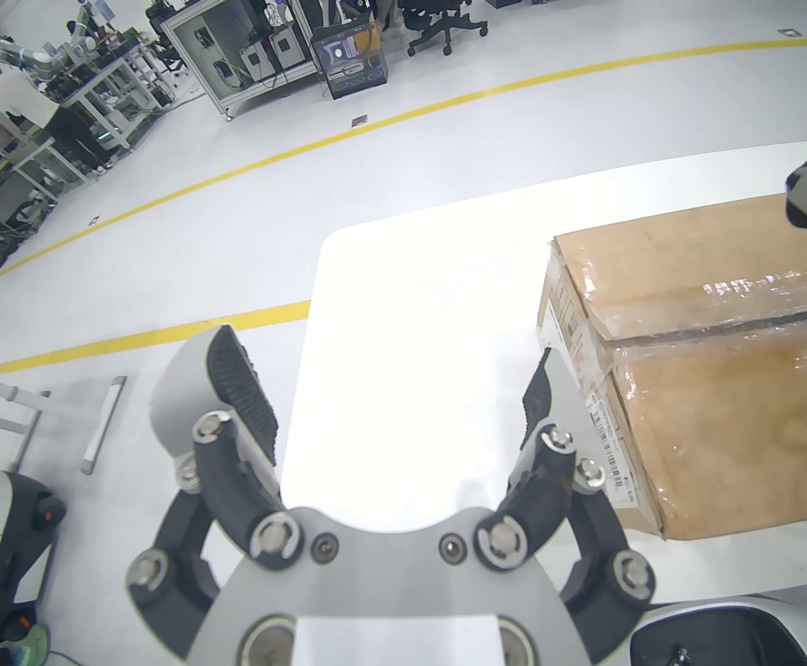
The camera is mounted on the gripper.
Please work out how wide the computer case is. In m, please.
0.49
Judging from the image, how far is the computer case @ (352, 61) from the metal-framed cabinet @ (244, 51)? In m, please.
1.03
Give the depth of the computer case relative to the camera. In m, please.
2.18
